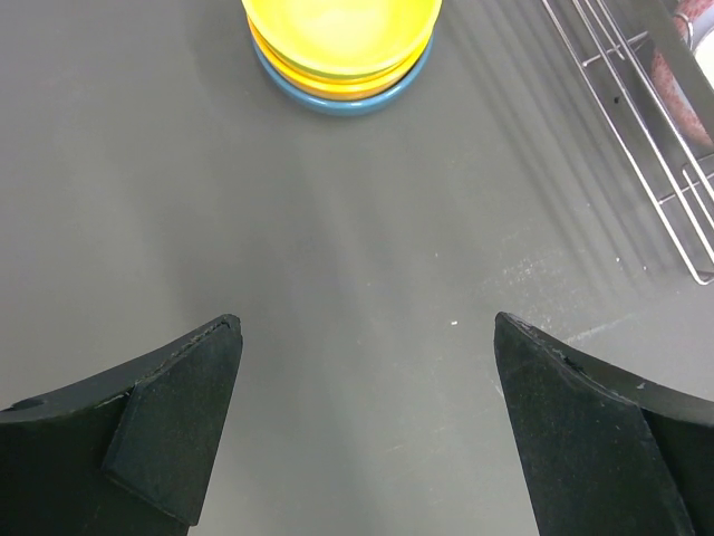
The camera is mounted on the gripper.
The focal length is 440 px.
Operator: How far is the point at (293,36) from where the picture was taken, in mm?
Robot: The point at (293,36) sits about 252 millimeters away.
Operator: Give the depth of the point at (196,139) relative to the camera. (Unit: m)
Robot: Around 0.305 meters.
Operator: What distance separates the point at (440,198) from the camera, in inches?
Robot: Roughly 12.2 inches.
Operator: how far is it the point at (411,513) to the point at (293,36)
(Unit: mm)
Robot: Close to 313 millimeters.
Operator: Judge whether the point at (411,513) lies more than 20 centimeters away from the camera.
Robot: yes
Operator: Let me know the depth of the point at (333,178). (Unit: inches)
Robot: The camera is 12.1 inches from the point at (333,178).
